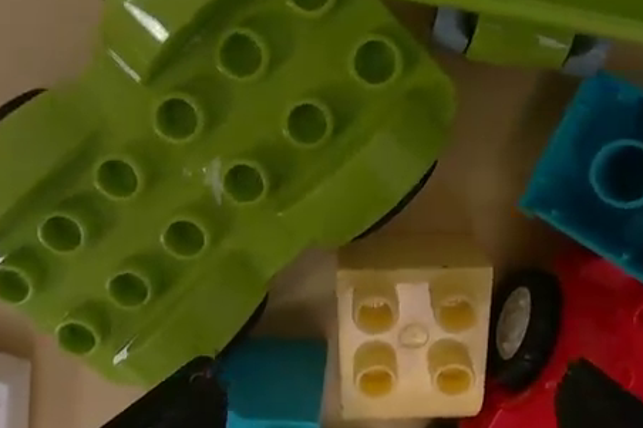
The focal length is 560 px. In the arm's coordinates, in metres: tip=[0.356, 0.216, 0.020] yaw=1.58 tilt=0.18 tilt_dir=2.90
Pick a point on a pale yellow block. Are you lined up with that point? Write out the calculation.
Pale yellow block: pixel (413, 293)
Where the gripper would land: (384, 325)
Gap right in the picture ≈ 0.006 m
Gap up in the picture ≈ 0.006 m
Picture right, in the arm's axes = (cos(yaw), sin(yaw)) = (cos(1.58), sin(1.58)) = (-0.009, 1.000)
Picture up, in the arm's axes = (-sin(yaw), cos(yaw)) = (-1.000, -0.009)
Move = gap right × picture right + gap up × picture up = 0.006 × (-0.009, 1.000) + 0.006 × (-1.000, -0.009) = (-0.006, 0.006) m
New position = tip + move = (0.356, 0.216) + (-0.006, 0.006) = (0.350, 0.222) m
Length of the move = √((-0.006)² + 0.006²) = 0.008 m
Lined up (within 0.02 m)? 0.008 < 0.02, so yes
